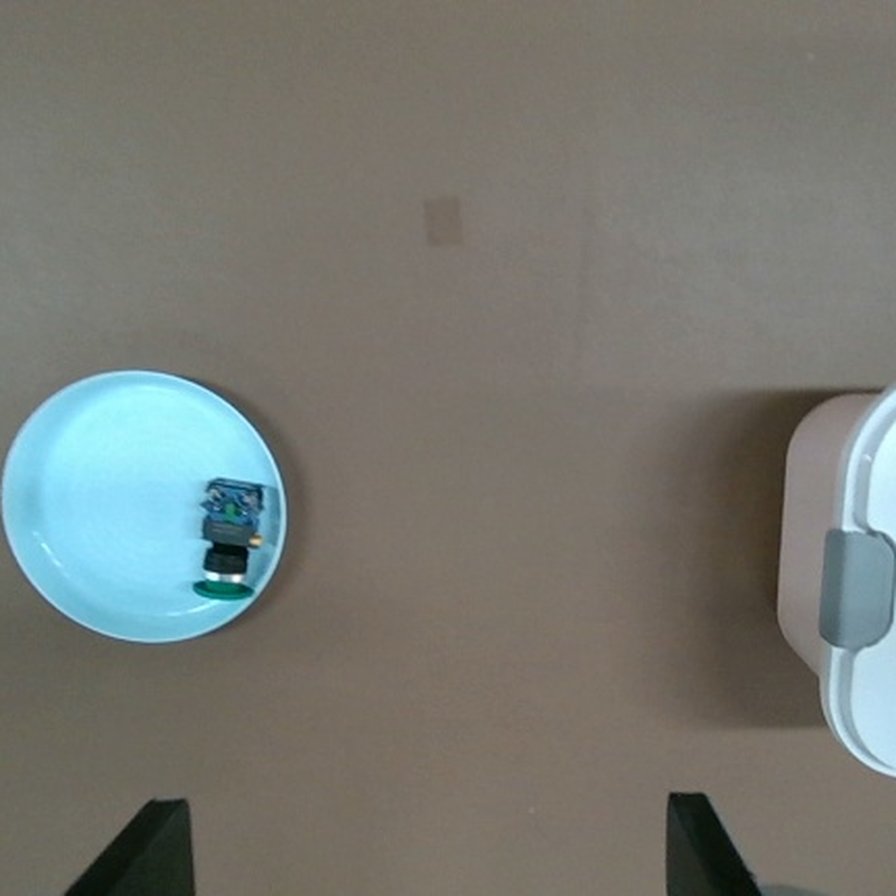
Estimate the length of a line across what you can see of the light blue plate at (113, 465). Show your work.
Real size ≈ 18.3 cm
Opposite edges: (144, 372), (144, 641)
Apparent size = 641 − 372 = 269 px
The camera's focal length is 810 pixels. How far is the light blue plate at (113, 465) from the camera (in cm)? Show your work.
Distance = focal length × real size ÷ apparent size = 810 × 18.3 ÷ 269 = 55.1 cm
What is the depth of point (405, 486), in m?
0.555
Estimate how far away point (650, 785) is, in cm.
60.9
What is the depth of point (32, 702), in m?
0.567
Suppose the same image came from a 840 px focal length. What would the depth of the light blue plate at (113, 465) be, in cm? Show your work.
Distance = focal length × real size ÷ apparent size = 840 × 18.3 ÷ 269 = 57.1 cm
